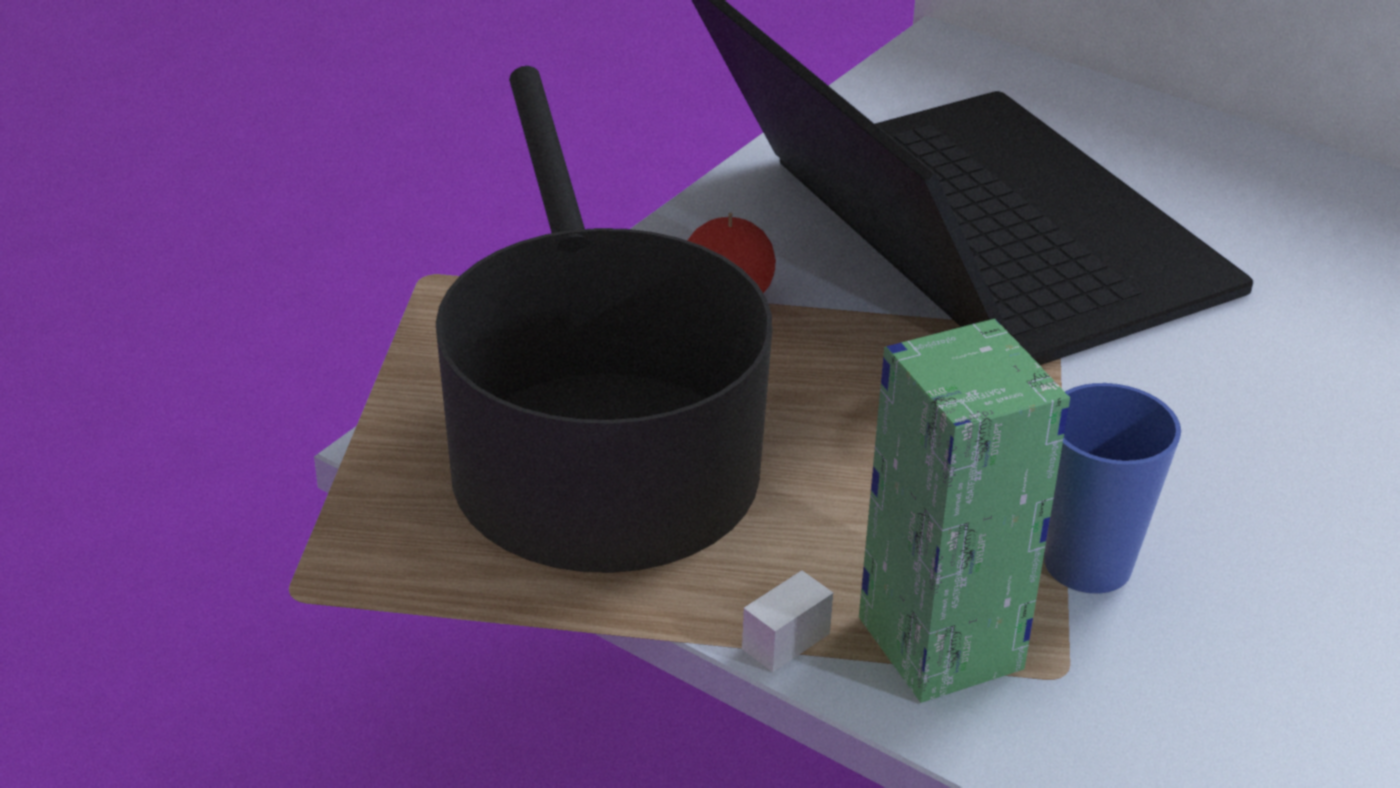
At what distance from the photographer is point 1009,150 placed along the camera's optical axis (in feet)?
5.134

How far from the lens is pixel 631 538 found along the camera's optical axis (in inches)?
46.23

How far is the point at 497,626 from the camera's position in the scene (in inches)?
82.41

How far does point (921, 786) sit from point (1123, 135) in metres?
0.711

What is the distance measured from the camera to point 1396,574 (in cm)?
120.3

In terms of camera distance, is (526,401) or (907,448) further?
(526,401)

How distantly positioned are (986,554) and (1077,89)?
0.717m

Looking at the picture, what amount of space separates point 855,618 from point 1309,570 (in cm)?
27.9

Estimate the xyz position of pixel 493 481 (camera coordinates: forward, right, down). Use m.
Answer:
(1.174, -0.120, 0.051)

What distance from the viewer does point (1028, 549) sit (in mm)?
1071

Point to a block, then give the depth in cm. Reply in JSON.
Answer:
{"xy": [787, 621], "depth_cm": 111.4}

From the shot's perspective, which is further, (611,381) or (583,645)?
(583,645)

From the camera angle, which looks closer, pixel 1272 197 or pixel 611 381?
pixel 611 381

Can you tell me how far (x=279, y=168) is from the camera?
280.6cm

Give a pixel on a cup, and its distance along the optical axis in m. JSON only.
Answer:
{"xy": [1107, 490], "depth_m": 1.125}

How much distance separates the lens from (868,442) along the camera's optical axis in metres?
1.292

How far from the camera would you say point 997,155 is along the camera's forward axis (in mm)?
1559

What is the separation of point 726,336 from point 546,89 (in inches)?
70.52

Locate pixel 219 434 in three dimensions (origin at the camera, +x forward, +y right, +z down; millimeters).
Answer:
(2335, -558, 47)
